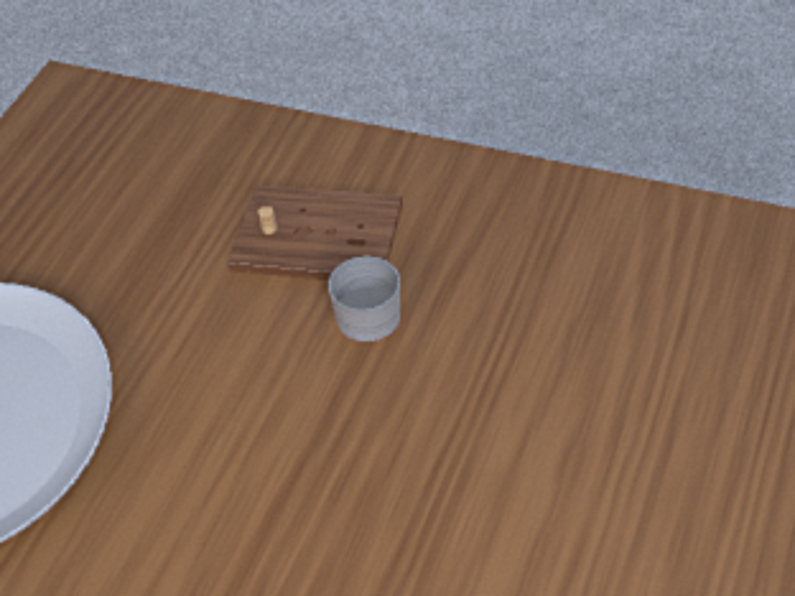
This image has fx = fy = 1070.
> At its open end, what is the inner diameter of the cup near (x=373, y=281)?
about 5 cm
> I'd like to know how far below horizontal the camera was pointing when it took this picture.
about 49°
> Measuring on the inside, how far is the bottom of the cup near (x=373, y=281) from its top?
about 3 cm
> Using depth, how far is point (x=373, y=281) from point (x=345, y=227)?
about 6 cm
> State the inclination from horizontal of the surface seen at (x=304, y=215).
about 1°
